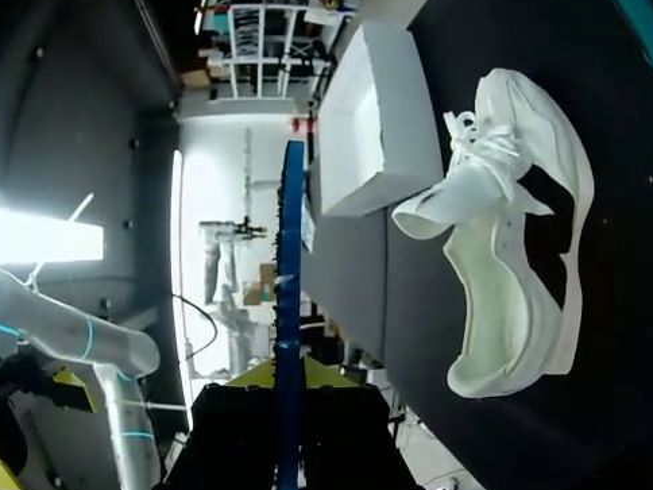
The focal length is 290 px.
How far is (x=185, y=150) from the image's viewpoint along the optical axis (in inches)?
171.24

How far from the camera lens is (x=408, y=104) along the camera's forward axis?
0.374 metres

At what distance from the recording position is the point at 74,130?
86.02 inches

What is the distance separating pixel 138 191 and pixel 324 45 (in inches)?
150.58

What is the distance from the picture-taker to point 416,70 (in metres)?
0.383

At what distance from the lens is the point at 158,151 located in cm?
419.7

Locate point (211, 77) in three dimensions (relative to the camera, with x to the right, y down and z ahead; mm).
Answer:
(-1856, -2878, 3964)

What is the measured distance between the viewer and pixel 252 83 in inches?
165.42

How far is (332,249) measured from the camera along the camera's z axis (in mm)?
1034

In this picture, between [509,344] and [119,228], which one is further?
[119,228]

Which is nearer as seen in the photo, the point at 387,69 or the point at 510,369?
the point at 510,369

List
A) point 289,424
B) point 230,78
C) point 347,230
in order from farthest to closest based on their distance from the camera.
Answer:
point 230,78 → point 347,230 → point 289,424

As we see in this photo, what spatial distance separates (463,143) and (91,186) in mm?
4090

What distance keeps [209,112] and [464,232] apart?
5188 millimetres

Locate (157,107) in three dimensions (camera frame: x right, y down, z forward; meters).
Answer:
(-2.938, -2.532, 4.036)

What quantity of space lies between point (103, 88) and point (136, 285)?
3300 millimetres

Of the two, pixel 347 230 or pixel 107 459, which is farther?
pixel 107 459

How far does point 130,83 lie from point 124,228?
2.373m

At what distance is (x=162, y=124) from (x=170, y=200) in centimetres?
146.4

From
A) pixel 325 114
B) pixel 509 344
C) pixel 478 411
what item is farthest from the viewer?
pixel 325 114

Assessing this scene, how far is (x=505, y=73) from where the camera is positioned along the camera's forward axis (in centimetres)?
18.9

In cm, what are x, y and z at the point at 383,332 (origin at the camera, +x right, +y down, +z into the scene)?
(12.9, 19.0, 59.8)

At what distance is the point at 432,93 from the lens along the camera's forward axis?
38.1cm
